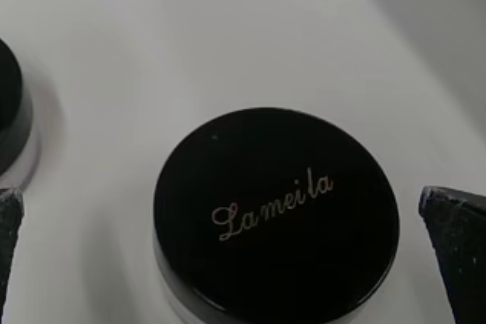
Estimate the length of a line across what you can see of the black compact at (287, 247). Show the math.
Real size ≈ 5.1 cm
Opposite edges: (182, 142), (353, 314)
Size in the image = √((353 - 182)² + (314 - 142)²) = 243 px
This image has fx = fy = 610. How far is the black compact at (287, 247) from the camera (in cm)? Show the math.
Depth = focal length · real size / size in the image = 610 · 5.1 / 243 = 12.8 cm
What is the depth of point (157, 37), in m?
0.202
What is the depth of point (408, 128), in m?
0.175
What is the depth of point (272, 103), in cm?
18.4
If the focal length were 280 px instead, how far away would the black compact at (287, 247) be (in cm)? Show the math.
Depth = focal length · real size / size in the image = 280 · 5.1 / 243 = 5.9 cm
